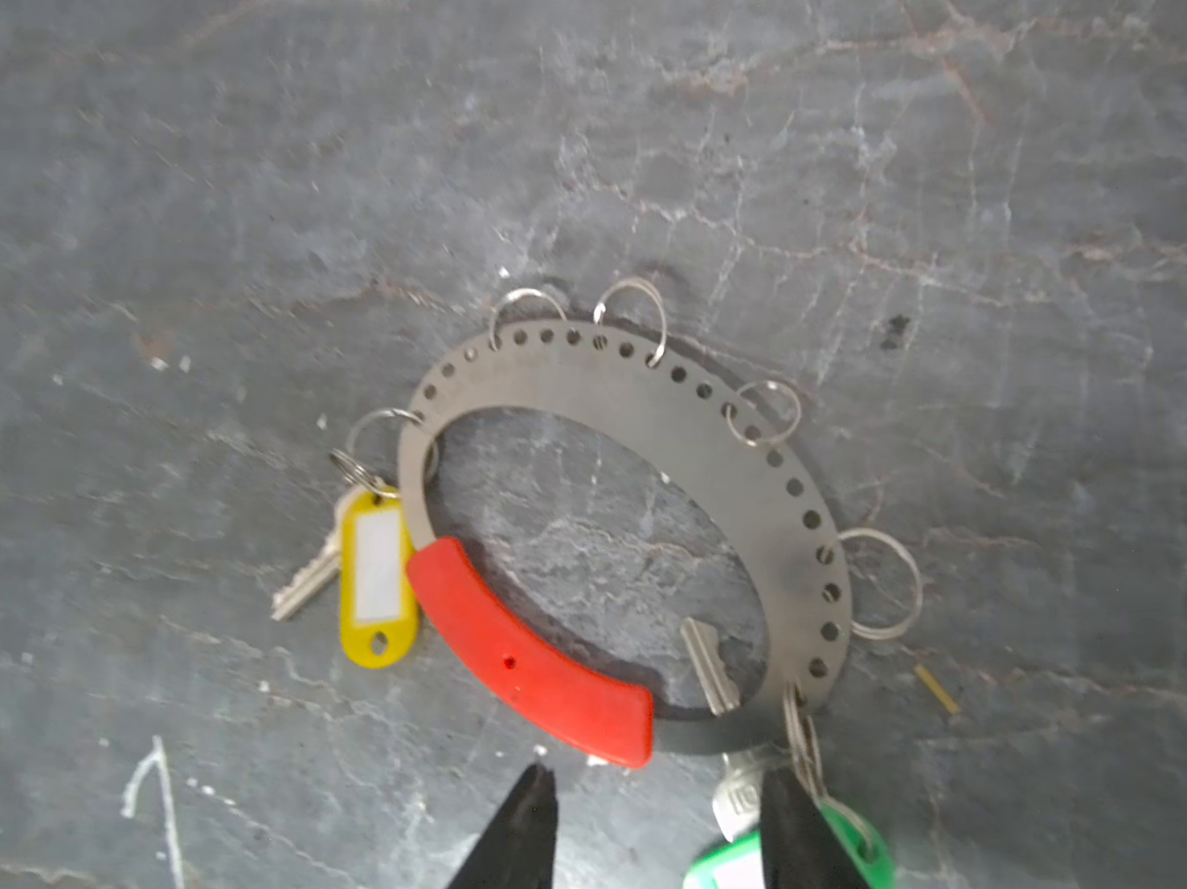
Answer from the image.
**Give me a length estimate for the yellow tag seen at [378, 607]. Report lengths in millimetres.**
48 millimeters

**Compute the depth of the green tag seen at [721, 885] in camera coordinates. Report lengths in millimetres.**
120 millimeters

